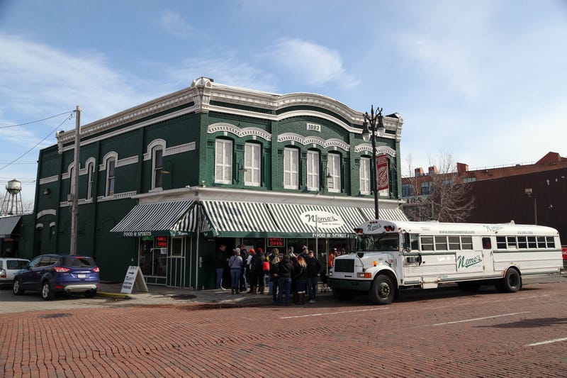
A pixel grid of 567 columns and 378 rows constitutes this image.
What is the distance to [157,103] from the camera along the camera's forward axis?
2248 centimetres

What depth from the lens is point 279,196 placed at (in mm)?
22000

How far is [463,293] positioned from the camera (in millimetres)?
18828

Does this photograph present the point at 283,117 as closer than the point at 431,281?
No

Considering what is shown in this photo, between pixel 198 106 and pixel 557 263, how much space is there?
1755 centimetres

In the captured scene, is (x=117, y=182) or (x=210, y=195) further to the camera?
(x=117, y=182)

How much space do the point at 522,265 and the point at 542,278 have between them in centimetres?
950

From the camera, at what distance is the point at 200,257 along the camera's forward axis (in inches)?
762

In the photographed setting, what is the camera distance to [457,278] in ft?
55.3

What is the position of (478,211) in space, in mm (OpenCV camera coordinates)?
(24457, 2851, 57406)

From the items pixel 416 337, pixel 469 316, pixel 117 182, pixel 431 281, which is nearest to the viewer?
pixel 416 337

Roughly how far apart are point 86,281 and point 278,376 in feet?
40.4

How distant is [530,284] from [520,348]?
55.3 ft

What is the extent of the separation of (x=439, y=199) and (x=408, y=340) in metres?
32.5

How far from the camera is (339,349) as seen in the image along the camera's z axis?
8.23 m

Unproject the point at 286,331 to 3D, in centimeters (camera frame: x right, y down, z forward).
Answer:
(7, 314, 1006)

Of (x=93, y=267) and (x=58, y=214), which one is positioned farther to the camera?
(x=58, y=214)

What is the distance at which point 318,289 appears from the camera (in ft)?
66.2

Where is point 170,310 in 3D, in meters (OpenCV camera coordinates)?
(-3.51, 3.77, 14.19)

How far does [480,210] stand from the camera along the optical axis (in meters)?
57.2

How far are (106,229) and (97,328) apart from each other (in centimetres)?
1517

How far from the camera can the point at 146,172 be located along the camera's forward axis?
22984mm

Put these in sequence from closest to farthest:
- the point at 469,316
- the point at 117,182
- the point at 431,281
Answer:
the point at 469,316
the point at 431,281
the point at 117,182
